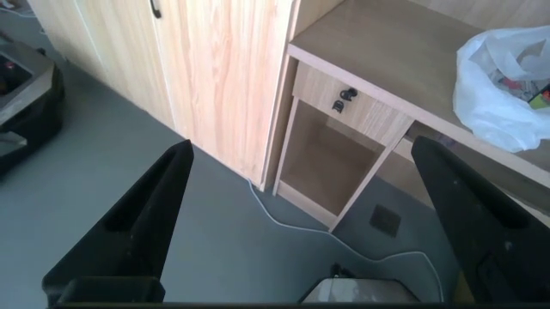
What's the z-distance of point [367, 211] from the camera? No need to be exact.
Around 121 centimeters
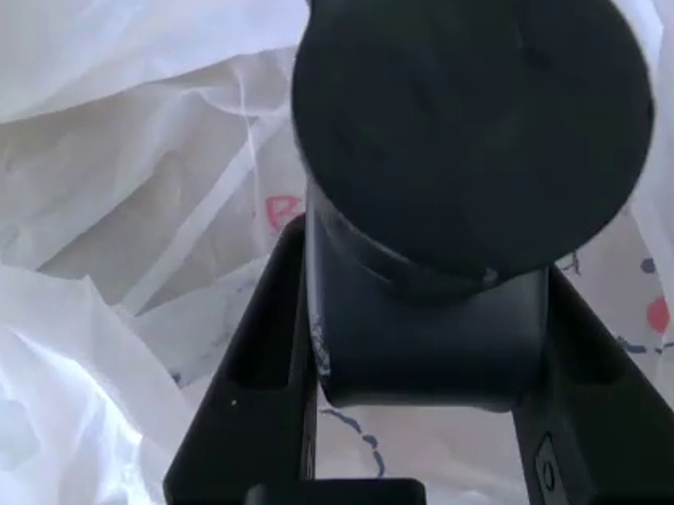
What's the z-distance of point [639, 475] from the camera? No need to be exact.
Around 7 centimeters
